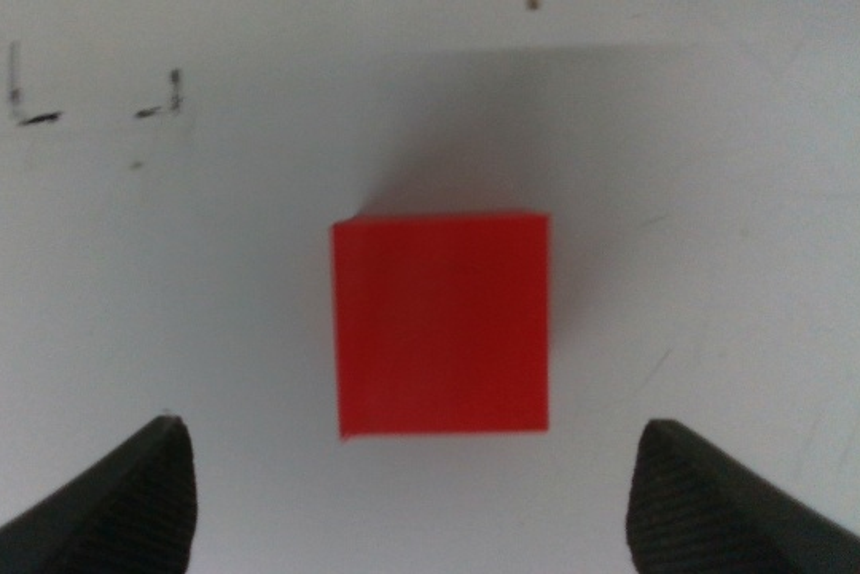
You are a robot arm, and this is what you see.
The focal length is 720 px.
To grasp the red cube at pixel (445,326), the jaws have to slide right.
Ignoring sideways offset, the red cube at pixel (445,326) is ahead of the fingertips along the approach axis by 5.3 cm.
